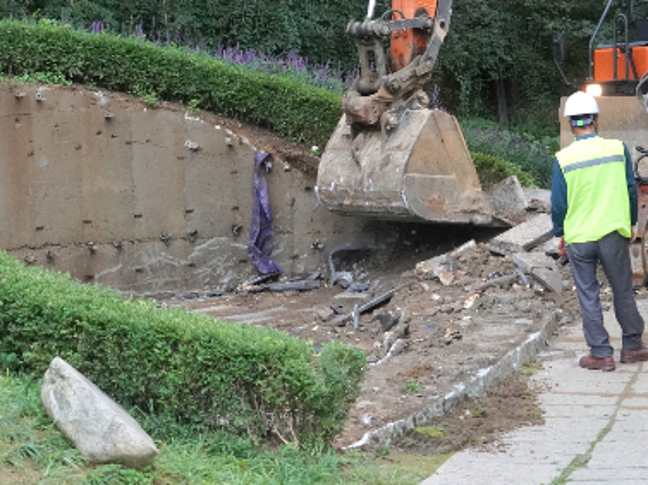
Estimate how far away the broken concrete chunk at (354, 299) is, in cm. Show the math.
Edges: (331, 301), (372, 297)
Actual size ≈ 35.7 cm
Apparent size = sqrt((372 - 331)^2 + (301 - 297)^2) = 41 px
Focal length ≈ 1270 px
Depth = focal length * actual size / apparent size = 1270 * 35.7 / 41 = 1105.8 cm
